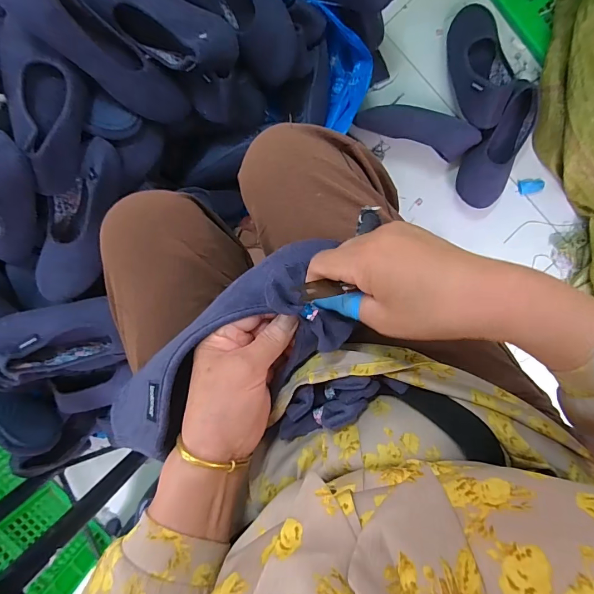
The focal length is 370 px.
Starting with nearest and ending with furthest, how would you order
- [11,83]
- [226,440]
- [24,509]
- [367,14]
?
[226,440], [11,83], [367,14], [24,509]

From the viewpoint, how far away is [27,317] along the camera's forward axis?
585 millimetres

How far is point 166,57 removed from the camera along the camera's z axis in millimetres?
585

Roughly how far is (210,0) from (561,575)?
2.410ft

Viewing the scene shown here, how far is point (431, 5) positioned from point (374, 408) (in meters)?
0.844

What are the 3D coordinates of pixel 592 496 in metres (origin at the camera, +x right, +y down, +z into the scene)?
(0.142, 0.095, 0.167)

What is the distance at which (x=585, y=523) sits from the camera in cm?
15.5

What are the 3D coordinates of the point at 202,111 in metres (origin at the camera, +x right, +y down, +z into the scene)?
(-0.154, -0.310, 0.630)

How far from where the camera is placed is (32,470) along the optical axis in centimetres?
70.8

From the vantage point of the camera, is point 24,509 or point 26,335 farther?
point 24,509

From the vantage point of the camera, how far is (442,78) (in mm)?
746

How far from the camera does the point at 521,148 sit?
2.387 ft

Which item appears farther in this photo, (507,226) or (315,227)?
(507,226)

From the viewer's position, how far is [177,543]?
25.0 cm

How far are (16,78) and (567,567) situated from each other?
759 mm

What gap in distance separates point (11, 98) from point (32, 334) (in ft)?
1.101

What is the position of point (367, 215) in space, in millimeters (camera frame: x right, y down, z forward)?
(53, -61, 271)

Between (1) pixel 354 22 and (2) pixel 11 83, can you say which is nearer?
(2) pixel 11 83

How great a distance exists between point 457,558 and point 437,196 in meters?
0.723

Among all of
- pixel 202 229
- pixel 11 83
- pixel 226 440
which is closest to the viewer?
pixel 226 440

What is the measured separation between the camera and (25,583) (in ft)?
1.368

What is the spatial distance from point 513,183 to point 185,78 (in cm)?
65.8

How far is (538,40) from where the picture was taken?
0.711 m
